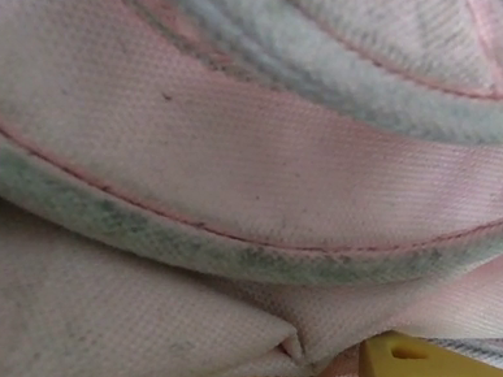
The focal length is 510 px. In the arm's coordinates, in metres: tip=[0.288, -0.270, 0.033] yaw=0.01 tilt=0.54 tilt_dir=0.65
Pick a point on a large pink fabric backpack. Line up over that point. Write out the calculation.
Large pink fabric backpack: at (242, 117)
Where the gripper would land: (312, 351)
Offset right in the image ≈ -0.021 m
Offset up in the image ≈ 0.044 m
Image right, in the arm's axes = (cos(yaw), sin(yaw)) = (cos(0.01), sin(0.01)) = (1.000, 0.010)
Image up, in the arm's axes = (-sin(yaw), cos(yaw)) = (-0.010, 1.000)
Move = offset right × image right + offset up × image up = -0.021 × (1.000, 0.010) + 0.044 × (-0.010, 1.000) = (-0.021, 0.044) m
New position = tip + move = (0.288, -0.270) + (-0.021, 0.044) = (0.267, -0.226) m
Length of the move = √((-0.021)² + 0.044²) = 0.049 m
Lined up already (within 0.02 m)? 0.049 ≥ 0.02, so no
